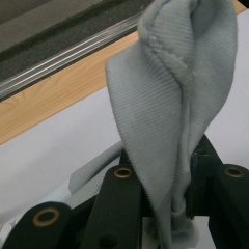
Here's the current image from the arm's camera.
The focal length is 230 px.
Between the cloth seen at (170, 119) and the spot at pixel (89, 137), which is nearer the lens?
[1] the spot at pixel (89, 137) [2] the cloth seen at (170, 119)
[2] the cloth seen at (170, 119)
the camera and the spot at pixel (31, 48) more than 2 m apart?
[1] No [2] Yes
[1] No
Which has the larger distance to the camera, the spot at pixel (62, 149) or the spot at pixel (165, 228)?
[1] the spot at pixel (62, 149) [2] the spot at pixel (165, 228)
[1] the spot at pixel (62, 149)
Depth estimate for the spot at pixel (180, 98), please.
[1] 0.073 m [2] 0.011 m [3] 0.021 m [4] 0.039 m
[1] 0.073 m
